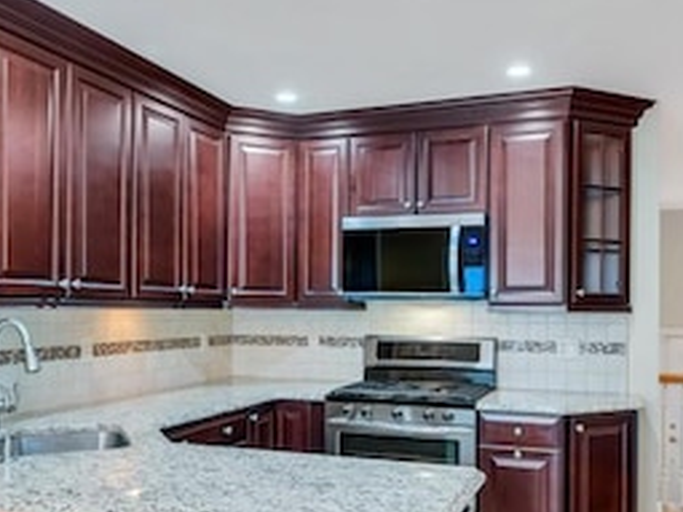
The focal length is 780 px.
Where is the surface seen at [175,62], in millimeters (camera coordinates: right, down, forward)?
(-763, -880, 3645)

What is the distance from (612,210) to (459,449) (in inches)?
59.1

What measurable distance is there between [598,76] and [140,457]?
8.90 ft

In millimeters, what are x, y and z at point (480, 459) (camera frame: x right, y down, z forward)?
(684, 1005, 3739)

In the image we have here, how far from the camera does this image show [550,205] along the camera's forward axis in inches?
156

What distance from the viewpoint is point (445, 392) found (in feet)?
13.2

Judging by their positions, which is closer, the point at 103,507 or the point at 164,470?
the point at 103,507

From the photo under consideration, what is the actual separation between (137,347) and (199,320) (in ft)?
1.96

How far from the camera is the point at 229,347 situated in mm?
4983

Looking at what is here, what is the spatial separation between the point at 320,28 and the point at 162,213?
1217mm

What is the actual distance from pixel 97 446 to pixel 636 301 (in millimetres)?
2809

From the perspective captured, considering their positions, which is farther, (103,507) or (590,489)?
(590,489)

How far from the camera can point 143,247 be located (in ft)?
11.8

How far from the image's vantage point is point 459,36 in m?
3.20

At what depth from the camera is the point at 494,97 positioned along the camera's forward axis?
4.05m

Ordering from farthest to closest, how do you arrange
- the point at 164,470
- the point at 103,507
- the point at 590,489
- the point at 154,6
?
the point at 590,489 → the point at 154,6 → the point at 164,470 → the point at 103,507

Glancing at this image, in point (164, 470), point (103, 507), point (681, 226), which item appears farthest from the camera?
point (681, 226)

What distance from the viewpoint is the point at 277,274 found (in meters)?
4.48

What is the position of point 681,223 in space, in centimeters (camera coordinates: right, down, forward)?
(378, -34, 856)

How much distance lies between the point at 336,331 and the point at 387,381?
1.61 ft

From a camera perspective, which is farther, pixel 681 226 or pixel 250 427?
pixel 681 226

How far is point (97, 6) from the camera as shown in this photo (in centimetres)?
294

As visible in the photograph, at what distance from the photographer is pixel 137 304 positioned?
11.7ft
